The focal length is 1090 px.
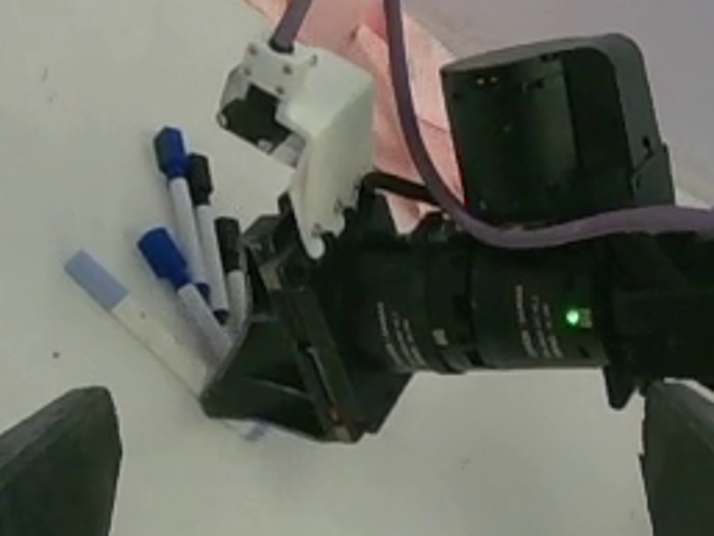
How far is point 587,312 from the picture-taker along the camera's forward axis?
37.3 cm

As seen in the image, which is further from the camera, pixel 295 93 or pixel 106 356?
pixel 106 356

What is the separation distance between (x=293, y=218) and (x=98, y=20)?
26.2 cm

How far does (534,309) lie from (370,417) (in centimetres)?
9.7

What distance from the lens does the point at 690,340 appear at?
1.138 ft

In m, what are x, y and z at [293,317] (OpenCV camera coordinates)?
(-0.025, 0.020, 0.429)

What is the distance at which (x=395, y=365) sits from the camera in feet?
1.41

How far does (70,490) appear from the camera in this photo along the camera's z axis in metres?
0.13

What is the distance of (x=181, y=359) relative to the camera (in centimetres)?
51.9

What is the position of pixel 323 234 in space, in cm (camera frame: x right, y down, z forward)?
(-1.3, -1.3, 42.3)

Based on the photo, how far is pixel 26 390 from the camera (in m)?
0.46

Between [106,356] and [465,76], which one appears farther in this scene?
[106,356]

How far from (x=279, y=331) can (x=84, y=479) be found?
12.77 inches

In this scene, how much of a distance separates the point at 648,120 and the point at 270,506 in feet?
0.82

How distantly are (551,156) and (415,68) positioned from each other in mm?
416

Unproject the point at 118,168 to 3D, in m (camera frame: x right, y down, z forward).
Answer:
(-0.124, -0.052, 0.567)

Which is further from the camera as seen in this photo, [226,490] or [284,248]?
[226,490]

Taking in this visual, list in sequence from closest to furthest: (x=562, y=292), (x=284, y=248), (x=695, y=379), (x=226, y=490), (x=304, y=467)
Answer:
(x=695, y=379), (x=562, y=292), (x=284, y=248), (x=226, y=490), (x=304, y=467)

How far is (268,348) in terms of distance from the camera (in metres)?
0.47

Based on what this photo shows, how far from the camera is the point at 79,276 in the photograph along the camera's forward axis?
509mm

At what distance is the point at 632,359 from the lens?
0.36 meters

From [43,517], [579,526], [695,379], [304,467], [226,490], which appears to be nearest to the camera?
[43,517]

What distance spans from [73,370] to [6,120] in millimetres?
141
